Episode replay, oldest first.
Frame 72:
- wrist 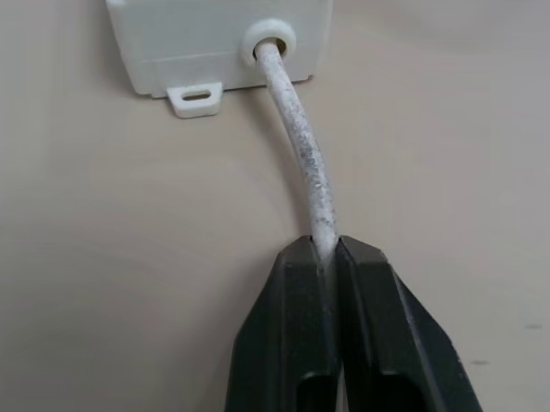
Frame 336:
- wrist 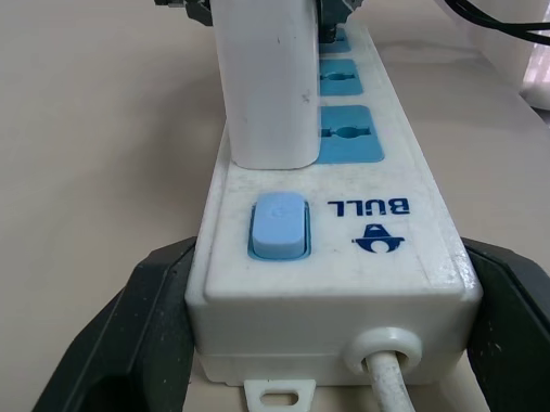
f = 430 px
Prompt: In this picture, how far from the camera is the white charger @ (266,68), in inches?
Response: 3.8 inches

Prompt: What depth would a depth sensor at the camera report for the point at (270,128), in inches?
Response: 4.1 inches

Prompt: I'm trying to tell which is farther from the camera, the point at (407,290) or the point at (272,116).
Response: the point at (272,116)

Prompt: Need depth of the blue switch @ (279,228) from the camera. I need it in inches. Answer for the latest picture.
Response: 3.5 inches

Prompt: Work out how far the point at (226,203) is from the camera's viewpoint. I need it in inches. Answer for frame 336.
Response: 4.0 inches

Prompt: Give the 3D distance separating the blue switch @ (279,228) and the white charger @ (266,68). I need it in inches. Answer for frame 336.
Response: 1.4 inches

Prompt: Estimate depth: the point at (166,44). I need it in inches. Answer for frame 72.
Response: 4.5 inches

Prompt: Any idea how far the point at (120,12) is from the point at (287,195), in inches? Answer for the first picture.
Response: 2.4 inches

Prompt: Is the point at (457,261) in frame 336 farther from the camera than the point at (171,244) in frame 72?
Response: no

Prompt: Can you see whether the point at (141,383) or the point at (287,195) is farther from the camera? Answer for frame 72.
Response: the point at (287,195)

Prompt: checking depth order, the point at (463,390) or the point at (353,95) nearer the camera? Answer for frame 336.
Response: the point at (463,390)

